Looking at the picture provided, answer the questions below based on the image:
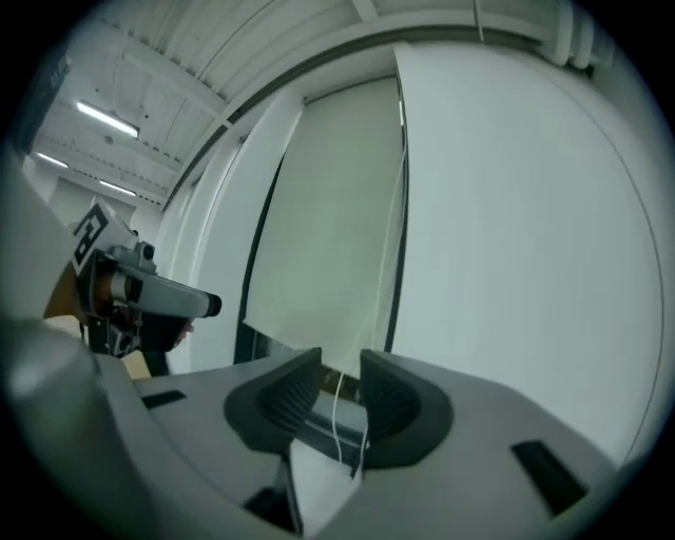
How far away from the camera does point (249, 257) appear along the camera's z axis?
30.45 inches

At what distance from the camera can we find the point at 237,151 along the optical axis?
1.29m

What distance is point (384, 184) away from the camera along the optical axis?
0.54m

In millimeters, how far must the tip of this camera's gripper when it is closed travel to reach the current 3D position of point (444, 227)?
230

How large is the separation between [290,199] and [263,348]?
2.931 ft

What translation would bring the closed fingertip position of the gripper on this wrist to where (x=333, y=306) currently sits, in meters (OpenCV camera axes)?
(-0.012, 0.068, 0.443)

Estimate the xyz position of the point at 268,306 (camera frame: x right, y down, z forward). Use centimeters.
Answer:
(-32.6, 15.9, 68.5)

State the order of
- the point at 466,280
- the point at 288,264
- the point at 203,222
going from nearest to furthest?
the point at 466,280 → the point at 288,264 → the point at 203,222

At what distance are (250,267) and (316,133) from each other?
2.837 feet

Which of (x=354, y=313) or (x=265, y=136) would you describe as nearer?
(x=354, y=313)

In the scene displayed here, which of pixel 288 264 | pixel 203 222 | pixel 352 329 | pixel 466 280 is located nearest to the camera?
pixel 466 280

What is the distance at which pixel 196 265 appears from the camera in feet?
1.84

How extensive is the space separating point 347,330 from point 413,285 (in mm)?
351

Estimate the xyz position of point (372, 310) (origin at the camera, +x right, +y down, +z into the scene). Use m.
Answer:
(0.106, 0.123, 0.489)

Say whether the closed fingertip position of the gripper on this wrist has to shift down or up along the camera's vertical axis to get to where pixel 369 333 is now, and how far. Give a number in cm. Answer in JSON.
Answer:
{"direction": "down", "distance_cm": 14.2}

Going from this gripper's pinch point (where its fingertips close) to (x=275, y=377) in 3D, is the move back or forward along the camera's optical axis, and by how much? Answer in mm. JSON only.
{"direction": "back", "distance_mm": 40}

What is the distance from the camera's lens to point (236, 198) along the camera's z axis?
65.7 centimetres

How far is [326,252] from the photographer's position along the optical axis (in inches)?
23.45

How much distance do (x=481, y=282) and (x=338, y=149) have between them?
0.82m

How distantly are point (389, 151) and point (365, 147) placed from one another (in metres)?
0.12

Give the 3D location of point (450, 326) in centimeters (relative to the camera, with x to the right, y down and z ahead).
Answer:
(15.2, 7.4, 18.4)

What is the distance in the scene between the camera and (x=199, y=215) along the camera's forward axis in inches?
43.89

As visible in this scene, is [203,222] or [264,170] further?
[203,222]

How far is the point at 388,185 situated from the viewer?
53.6 centimetres

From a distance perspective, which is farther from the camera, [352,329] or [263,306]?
[263,306]

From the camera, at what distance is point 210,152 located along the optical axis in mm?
1475

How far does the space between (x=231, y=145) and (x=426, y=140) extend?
1977 millimetres
